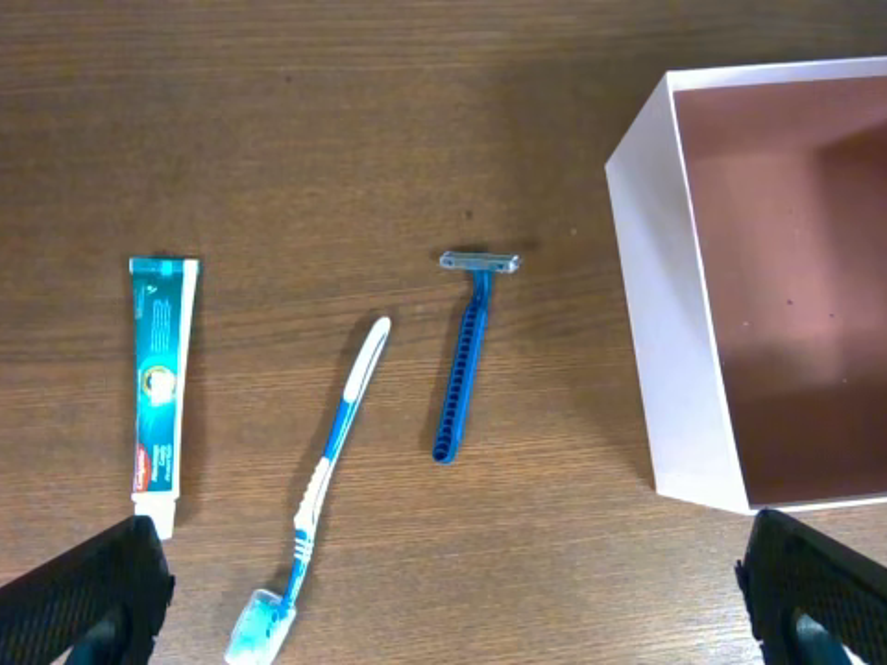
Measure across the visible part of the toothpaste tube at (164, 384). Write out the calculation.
True size ≈ 14.5 cm
Edges: (164, 257), (164, 538)
Size in the image = 538 − 257 = 281 px
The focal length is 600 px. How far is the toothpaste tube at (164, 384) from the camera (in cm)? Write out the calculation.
Distance from the camera = focal length × true size ÷ size in the image = 600 × 14.5 ÷ 281 = 31.0 cm
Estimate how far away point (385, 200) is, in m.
0.343
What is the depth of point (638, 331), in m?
0.323
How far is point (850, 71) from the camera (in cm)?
27.2
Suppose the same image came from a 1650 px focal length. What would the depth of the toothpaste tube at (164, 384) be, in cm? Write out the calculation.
Distance from the camera = focal length × true size ÷ size in the image = 1650 × 14.5 ÷ 281 = 85.1 cm
